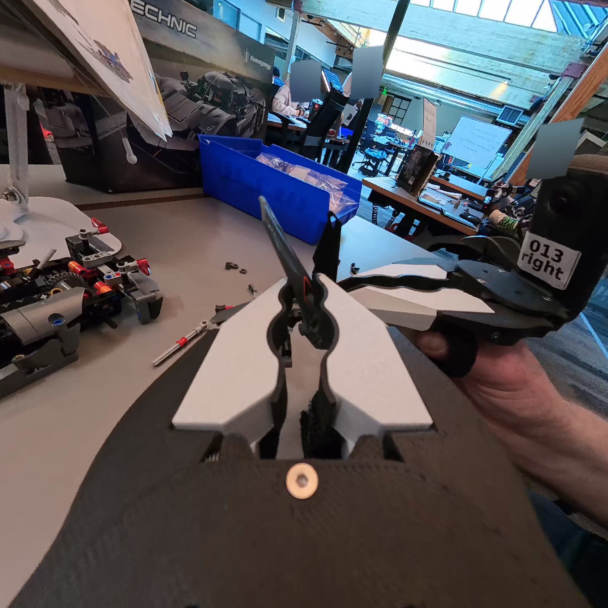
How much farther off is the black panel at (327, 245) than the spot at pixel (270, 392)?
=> About 7 cm.
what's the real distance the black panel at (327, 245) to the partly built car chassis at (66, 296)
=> About 19 cm.
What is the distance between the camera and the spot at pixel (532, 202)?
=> About 153 cm.
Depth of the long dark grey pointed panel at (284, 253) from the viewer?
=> About 12 cm.
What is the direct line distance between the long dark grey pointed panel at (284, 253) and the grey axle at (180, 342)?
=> About 16 cm.
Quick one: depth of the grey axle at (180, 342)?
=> About 23 cm.
